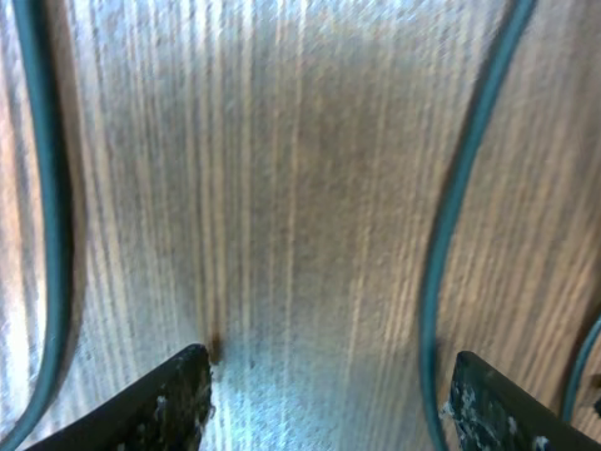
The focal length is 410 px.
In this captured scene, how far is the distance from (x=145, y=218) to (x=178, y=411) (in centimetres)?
4.1

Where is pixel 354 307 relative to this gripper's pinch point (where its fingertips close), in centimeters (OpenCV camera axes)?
(0.6, -1.4, 0.5)

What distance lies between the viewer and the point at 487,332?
103mm

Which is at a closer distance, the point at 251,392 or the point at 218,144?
the point at 218,144

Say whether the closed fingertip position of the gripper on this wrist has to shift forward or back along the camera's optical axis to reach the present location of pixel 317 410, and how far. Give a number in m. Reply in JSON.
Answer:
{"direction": "forward", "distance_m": 0.017}

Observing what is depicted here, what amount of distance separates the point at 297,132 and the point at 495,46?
4.3 centimetres

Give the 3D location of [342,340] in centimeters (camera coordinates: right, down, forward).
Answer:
(1.1, 2.9, 10.4)

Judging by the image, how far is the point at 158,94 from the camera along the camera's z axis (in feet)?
0.269

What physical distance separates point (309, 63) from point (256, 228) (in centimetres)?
3.7

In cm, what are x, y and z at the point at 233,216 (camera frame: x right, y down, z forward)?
(-1.5, -0.2, 9.2)

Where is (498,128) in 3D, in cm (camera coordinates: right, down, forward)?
(4.3, -2.1, 8.3)

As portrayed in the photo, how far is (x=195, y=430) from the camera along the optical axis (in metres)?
0.091

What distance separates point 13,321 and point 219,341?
0.048 metres

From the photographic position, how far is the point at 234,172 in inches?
3.45

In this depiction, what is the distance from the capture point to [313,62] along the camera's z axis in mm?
79

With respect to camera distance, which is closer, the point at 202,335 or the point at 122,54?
the point at 122,54

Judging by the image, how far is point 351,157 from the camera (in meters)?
0.086

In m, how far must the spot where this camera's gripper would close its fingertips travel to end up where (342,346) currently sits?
0.011

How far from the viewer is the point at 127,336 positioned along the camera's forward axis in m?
0.103

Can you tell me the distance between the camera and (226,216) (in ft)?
0.302

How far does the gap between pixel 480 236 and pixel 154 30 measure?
0.081 metres

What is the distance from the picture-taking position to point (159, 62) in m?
0.080

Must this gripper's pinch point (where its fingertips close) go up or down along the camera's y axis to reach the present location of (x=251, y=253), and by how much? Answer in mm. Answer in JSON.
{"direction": "up", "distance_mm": 28}

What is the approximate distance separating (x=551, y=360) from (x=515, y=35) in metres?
0.085

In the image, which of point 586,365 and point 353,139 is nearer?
point 353,139
